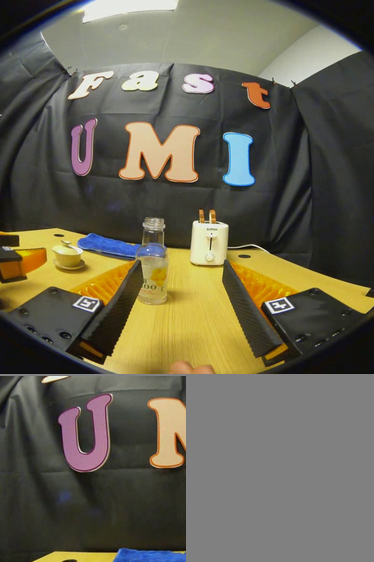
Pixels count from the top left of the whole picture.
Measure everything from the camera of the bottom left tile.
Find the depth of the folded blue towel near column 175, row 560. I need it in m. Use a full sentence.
Measured from the camera, the folded blue towel near column 175, row 560 is 0.371 meters away.
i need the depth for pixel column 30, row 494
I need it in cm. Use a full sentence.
Pixel column 30, row 494 is at a depth of 76.0 centimeters.
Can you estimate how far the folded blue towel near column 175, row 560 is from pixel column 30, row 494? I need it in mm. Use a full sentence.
The distance from pixel column 30, row 494 to the folded blue towel near column 175, row 560 is 611 millimeters.
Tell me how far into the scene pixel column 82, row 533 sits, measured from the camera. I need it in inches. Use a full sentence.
The range from the camera to pixel column 82, row 533 is 26.3 inches.
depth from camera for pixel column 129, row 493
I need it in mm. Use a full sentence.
The estimated depth of pixel column 129, row 493 from the camera is 632 millimeters.
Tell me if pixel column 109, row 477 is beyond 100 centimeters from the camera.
no
